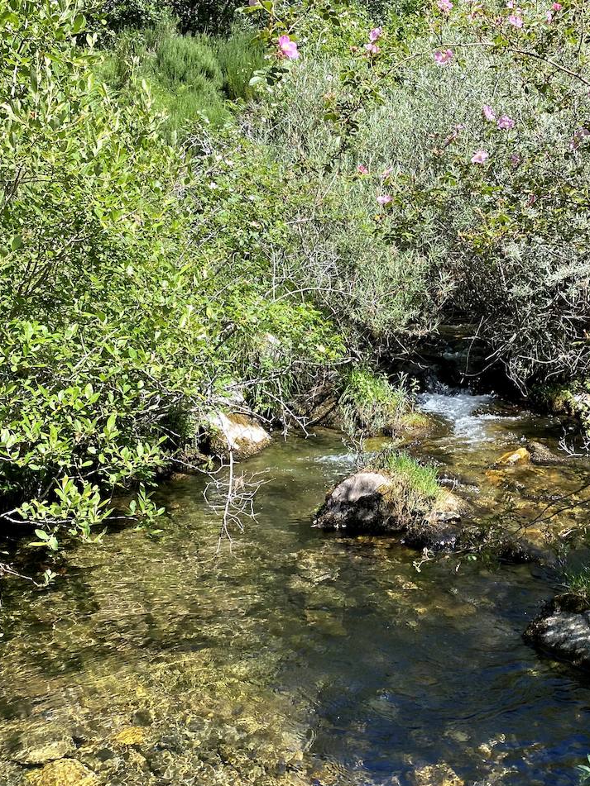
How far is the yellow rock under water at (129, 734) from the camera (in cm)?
484.4
